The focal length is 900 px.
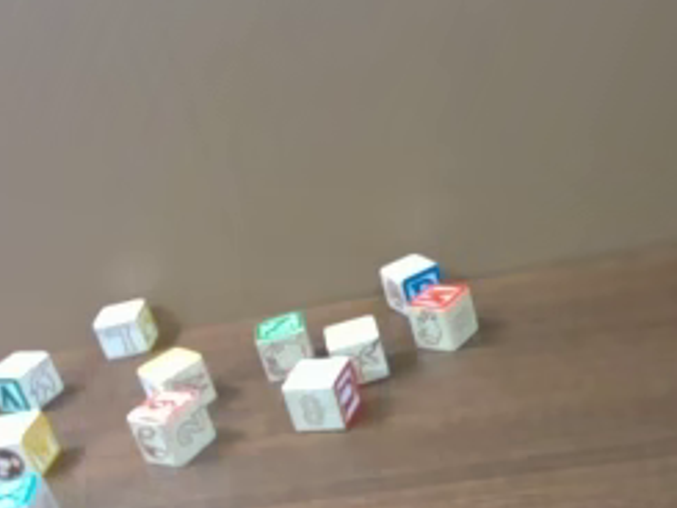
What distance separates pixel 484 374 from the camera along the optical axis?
0.511 meters

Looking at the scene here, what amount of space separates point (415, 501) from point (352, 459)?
0.186ft

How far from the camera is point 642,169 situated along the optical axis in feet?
1.923

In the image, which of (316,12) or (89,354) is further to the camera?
(89,354)

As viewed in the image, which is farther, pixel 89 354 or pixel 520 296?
pixel 89 354

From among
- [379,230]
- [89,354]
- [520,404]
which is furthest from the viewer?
[89,354]

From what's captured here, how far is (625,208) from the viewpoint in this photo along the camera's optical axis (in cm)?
60.0

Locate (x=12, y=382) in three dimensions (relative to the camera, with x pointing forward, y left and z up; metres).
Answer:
(0.625, 0.204, -0.084)

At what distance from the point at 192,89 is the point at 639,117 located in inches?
11.64

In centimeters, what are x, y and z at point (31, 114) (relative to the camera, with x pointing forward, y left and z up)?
(65.3, 19.8, 9.2)

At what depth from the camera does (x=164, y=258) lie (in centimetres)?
67.9

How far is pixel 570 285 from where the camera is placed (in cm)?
58.0

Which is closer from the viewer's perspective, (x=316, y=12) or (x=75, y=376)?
(x=316, y=12)

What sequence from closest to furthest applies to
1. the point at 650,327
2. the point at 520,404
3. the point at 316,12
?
1. the point at 520,404
2. the point at 650,327
3. the point at 316,12

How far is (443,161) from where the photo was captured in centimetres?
61.1

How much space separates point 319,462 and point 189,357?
13.2 centimetres

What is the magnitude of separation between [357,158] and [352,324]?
0.428 feet

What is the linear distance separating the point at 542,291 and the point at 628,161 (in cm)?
10.6

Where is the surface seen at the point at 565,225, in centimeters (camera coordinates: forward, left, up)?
(61.3, -15.9, 2.1)

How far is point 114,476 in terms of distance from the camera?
526mm

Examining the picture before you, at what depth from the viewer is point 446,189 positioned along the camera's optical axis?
2.030ft

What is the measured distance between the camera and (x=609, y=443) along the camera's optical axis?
1.363 ft

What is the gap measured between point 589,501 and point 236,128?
0.360m
